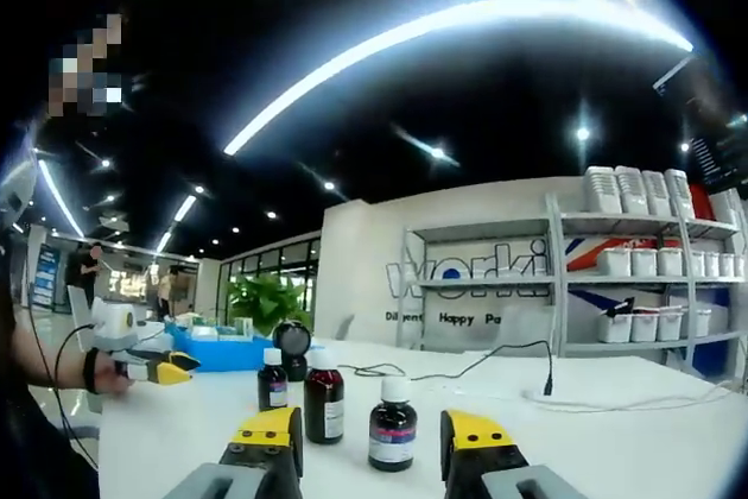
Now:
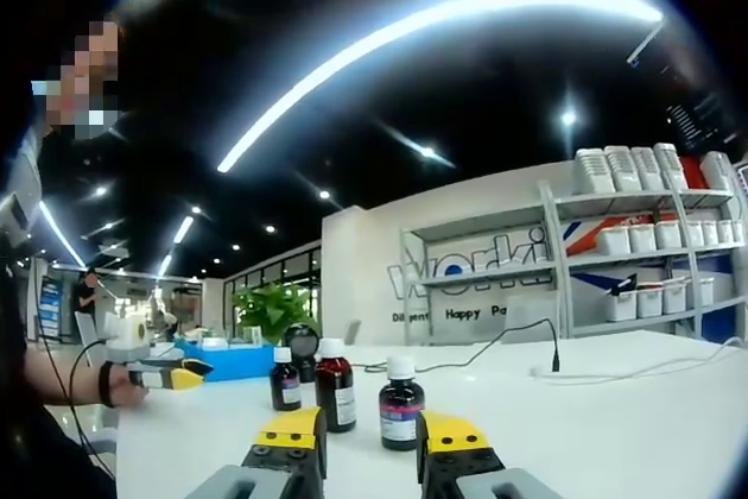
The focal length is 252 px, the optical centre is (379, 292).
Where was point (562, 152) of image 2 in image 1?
[573, 167]
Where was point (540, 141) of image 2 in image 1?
[551, 154]
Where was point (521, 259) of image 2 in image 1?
[521, 270]
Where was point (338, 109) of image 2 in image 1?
[352, 102]
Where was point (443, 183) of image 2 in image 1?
[449, 186]
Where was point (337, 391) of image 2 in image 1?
[327, 404]
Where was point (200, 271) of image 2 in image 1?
[197, 251]
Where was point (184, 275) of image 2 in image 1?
[182, 253]
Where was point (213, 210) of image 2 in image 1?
[215, 192]
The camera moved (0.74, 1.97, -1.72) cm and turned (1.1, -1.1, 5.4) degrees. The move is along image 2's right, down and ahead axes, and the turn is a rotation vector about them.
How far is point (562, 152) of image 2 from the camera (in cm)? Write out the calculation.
Match in image 1: (573, 167)
Lens distortion: too large to triangulate
Depth by eye: about 203.3 cm
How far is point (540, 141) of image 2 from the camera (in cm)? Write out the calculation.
Match in image 1: (551, 154)
Lens distortion: too large to triangulate
Depth by eye: about 200.7 cm
